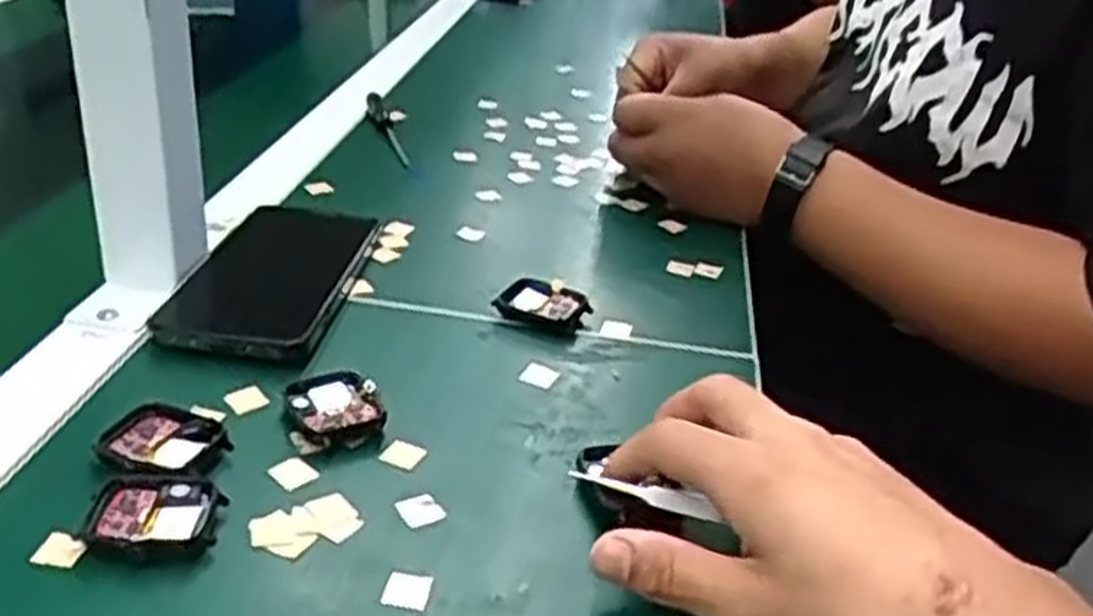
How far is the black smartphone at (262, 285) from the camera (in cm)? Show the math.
Edge pixels: (151, 337), (376, 219)
True span across the line of sight: about 13.5 cm
Apparent span = sqrt((376 - 151)^2 + (337 - 219)^2) = 254 px
Focal length: about 1020 px
Depth = focal length * true span / apparent span = 1020 * 13.5 / 254 = 54.2 cm
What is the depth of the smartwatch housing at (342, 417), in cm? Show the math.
Edge pixels: (283, 412), (387, 412)
True span across the line of sight: about 4.5 cm
Apparent span = 387 - 283 = 104 px
Depth = focal length * true span / apparent span = 1020 * 4.5 / 104 = 44.1 cm
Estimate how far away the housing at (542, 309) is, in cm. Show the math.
Edge pixels: (493, 299), (583, 326)
True span across the line of sight: about 5.0 cm
Apparent span = sqrt((583 - 493)^2 + (326 - 299)^2) = 94 px
Depth = focal length * true span / apparent span = 1020 * 5.0 / 94 = 54.3 cm
